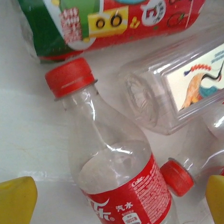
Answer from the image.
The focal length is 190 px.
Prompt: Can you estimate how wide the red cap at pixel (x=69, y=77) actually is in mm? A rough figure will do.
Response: 18

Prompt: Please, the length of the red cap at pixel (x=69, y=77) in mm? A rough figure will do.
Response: 29

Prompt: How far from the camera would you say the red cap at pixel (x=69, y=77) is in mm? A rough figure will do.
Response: 116

